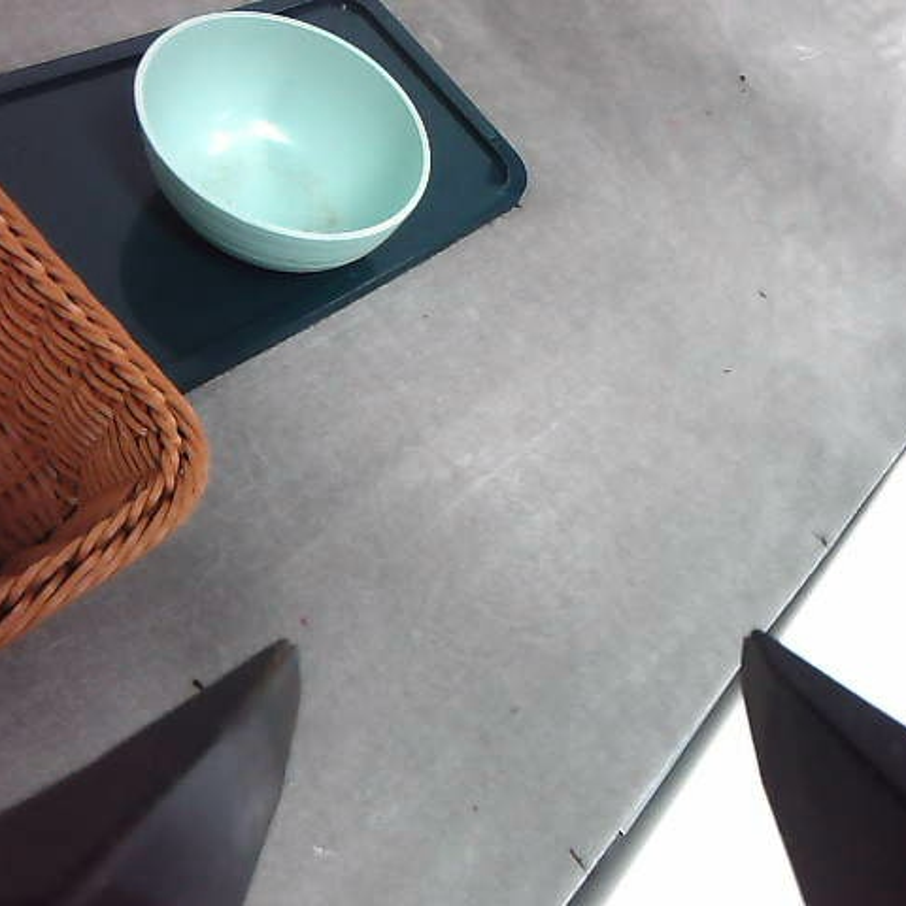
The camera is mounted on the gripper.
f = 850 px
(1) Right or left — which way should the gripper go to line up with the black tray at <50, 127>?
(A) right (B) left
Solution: B
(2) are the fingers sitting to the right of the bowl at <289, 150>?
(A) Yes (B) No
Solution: A
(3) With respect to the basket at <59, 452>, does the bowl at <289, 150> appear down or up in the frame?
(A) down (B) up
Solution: B
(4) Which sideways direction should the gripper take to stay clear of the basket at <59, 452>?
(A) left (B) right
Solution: B
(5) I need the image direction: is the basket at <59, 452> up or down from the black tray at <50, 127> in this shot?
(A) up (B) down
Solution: B
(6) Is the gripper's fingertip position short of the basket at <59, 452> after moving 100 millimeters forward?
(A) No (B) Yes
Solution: B
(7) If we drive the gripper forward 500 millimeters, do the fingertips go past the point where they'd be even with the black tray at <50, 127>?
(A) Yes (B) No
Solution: A
